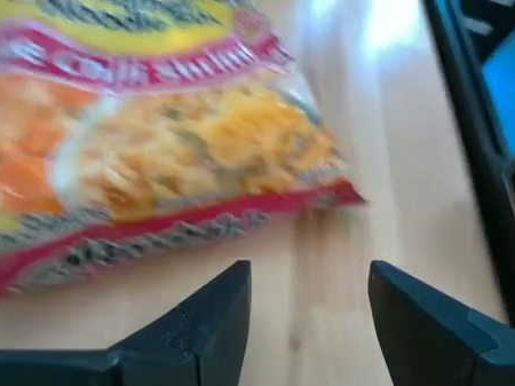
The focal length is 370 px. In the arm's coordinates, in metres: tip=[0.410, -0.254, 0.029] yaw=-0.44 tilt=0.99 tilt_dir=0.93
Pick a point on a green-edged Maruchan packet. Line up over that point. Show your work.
Green-edged Maruchan packet: at (123, 135)
Spot straight below the gripper: (269, 318)
Gap right in the picture ~ -0.062 m
Gap up in the picture ~ 0.042 m
Picture right, in the arm's axes = (cos(yaw), sin(yaw)) = (cos(-0.44), sin(-0.44)) = (0.905, -0.426)
Picture up, in the arm's axes = (-sin(yaw), cos(yaw)) = (0.426, 0.905)
Move = gap right * picture right + gap up * picture up = -0.062 * (0.905, -0.426) + 0.042 * (0.426, 0.905) = (-0.038, 0.064) m
New position = tip + move = (0.410, -0.254) + (-0.038, 0.064) = (0.372, -0.190) m
Distance to move = sqrt((-0.038)**2 + 0.064**2) = 0.074 m
Lined up before moving (within 0.02 m)? 0.074 >= 0.02, so no
